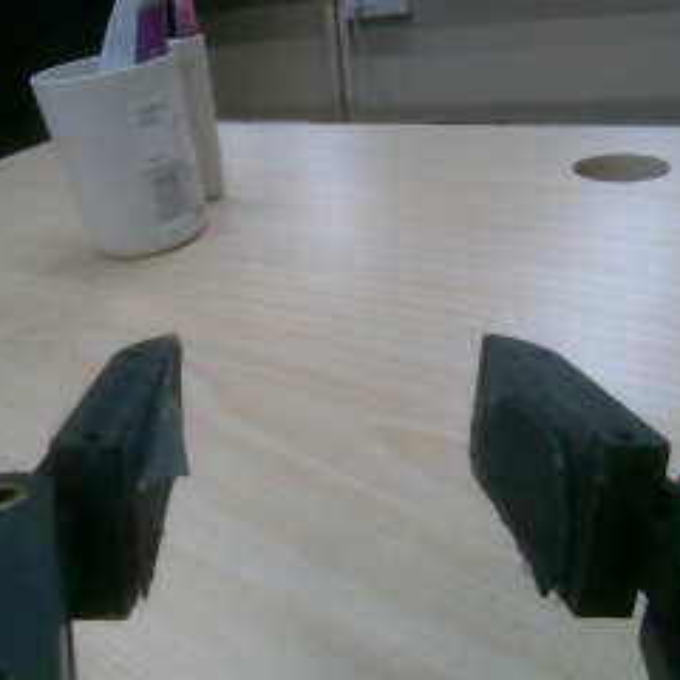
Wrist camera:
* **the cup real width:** 7 centimeters
